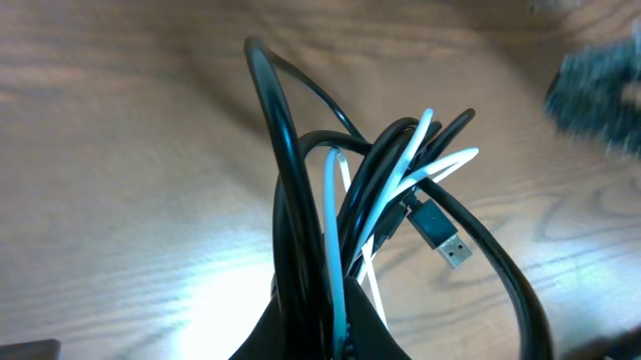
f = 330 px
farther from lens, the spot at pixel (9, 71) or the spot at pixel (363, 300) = spot at pixel (9, 71)
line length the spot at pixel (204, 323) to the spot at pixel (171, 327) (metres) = 0.024
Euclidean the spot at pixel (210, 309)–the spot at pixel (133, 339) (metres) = 0.058
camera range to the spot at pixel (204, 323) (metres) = 0.259
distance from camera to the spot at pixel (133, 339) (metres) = 0.243
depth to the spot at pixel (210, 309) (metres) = 0.260
